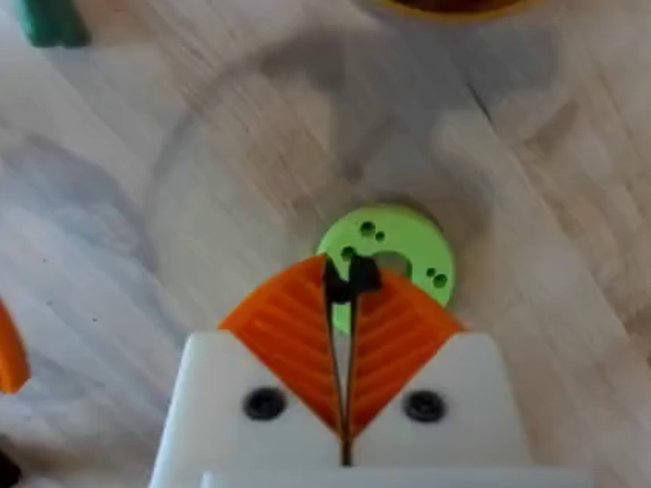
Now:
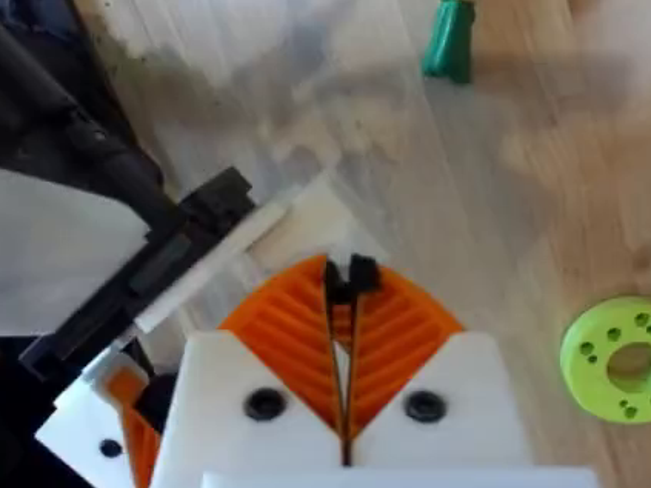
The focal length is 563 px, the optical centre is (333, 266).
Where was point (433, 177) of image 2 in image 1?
[105, 155]
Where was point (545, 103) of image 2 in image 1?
[182, 39]
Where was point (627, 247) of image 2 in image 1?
[331, 160]
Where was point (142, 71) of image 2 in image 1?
out of view
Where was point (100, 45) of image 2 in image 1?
out of view
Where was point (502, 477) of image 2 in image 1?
on the gripper
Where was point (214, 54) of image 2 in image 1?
out of view
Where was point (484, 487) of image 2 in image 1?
on the gripper
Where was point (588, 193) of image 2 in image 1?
[267, 117]
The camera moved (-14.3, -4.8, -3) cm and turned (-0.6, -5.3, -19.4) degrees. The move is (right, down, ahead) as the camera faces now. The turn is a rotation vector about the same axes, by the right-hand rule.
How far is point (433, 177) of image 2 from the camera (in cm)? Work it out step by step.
In image 1: (105, 155)
Lens distortion: small
Corrected for the turn = (105, 155) rotated by (0.6, 5.3, 19.4) degrees = (211, 93)
Parallax in x = 211 - 433 = -222 px
Pixels from centre = 211 - 333 = -122 px
Depth = (focal length × move right - pixels from centre × move ahead) / parallax = (563 × (-14.3) - (-122) × (-3)) / (-222) = (-8050.9 - 366) / (-222) = -8416.9 / (-222) = 37.9 cm
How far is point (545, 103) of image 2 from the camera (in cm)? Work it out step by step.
In image 1: (182, 39)
Lens distortion: small
Corrected for the turn = (182, 39) rotated by (0.6, 5.3, 19.4) degrees = (319, 7)
Parallax in x = 319 - 545 = -226 px
Pixels from centre = 319 - 333 = -14 px
Depth = (focal length × move right - pixels from centre × move ahead) / parallax = (563 × (-14.3) - (-14) × (-3)) / (-226) = (-8050.9 - 42) / (-226) = -8092.9 / (-226) = 35.8 cm
